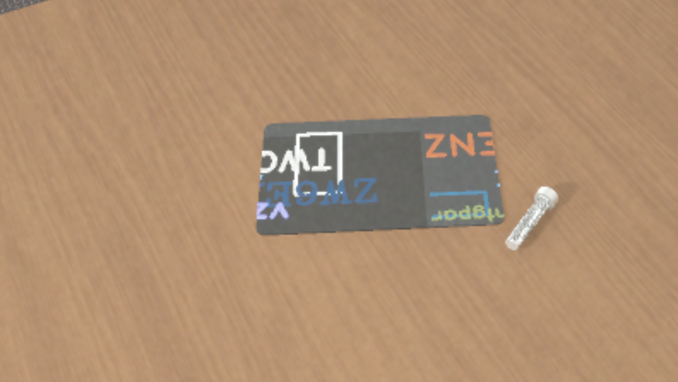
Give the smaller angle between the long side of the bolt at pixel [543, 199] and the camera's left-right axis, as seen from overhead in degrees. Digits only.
53
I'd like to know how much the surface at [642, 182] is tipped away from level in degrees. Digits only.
0
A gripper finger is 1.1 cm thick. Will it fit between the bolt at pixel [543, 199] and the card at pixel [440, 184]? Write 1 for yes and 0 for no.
0
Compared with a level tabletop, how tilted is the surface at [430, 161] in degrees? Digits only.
0
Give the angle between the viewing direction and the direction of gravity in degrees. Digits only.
41
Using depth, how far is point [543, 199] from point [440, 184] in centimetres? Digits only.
3.8
